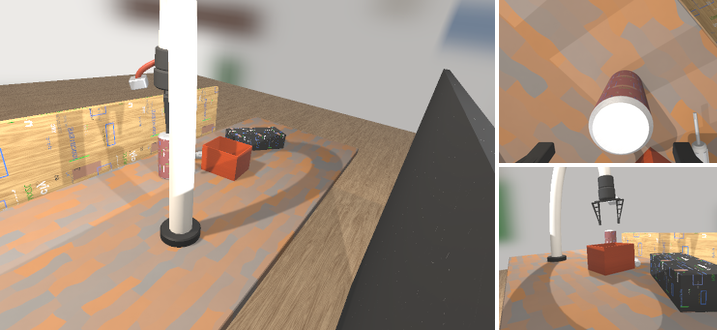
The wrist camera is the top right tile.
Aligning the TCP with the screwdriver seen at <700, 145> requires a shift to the right.
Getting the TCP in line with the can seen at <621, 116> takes 0.4 centimetres to the right and 1.0 centimetres up.
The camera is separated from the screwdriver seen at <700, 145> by 27.6 centimetres.
